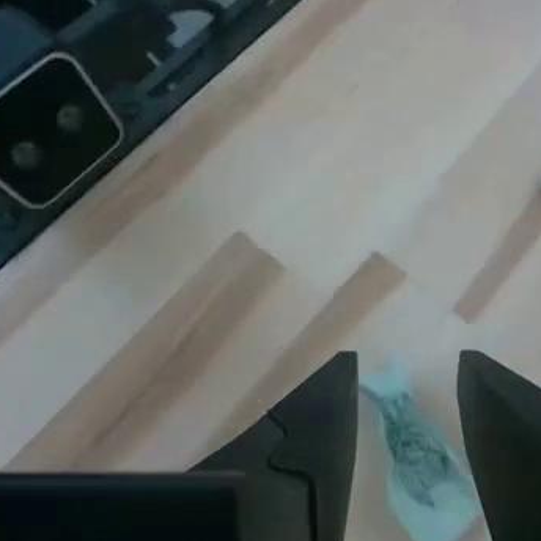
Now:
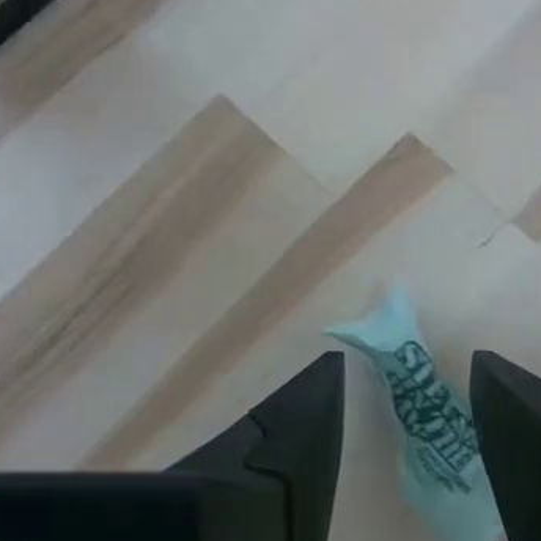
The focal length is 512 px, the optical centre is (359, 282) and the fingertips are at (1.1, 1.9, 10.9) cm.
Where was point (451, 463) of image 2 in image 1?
[424, 484]
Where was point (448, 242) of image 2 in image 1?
[409, 327]
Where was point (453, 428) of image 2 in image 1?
[427, 457]
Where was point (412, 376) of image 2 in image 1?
[401, 417]
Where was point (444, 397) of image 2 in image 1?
[422, 434]
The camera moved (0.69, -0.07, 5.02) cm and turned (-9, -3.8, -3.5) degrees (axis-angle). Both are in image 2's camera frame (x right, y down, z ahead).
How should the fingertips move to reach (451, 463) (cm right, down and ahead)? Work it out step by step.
Match in image 1: (424, 484)
Lens distortion: small
Without the rotation = (424, 484) rotated by (9, 3.8, 3.5) degrees = (445, 402)
Disparity in y = 402 - 463 = -61 px
Pixels from centre = 402 - 282 = 120 px
Depth = (focal length * move down - pixels from centre * move ahead) / disparity = (512 * (-0.07) - 120 * 5.02) / (-61) = (-35.84 - 602.4) / (-61) = -638.24 / (-61) = 10.5 cm
Right of the camera = (x - centre x) * depth / focal length = (451 - 359) * 10.5 / 512 = 1.9 cm
Down from the camera = (y - centre y) * depth / focal length = (463 - 282) * 10.5 / 512 = 3.7 cm
From the fingertips = (right, down, depth) - fingertips = (1.9, 3.7, 10.5) - (1.1, 1.9, 10.9) = (0.8, 1.8, -0.4) cm
Would closing now pinch that exact spot? maybe
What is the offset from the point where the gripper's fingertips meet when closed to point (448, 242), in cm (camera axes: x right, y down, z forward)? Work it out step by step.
Match in image 1: (409, 327)
Lens distortion: small, but the shift is too small to rely on once the turn is undone
Depth by eye: about 12.8 cm
Right of the camera = (x - centre x) * depth / focal length = (448 - 359) * 12.8 / 512 = 2.2 cm
Down from the camera = (y - centre y) * depth / focal length = (242 - 282) * 12.8 / 512 = -1.0 cm
From the fingertips = (right, down, depth) - fingertips = (2.2, -1.0, 12.8) - (1.1, 1.9, 10.9) = (1.1, -2.9, 1.9) cm
Would closing now pinch that exact spot? no
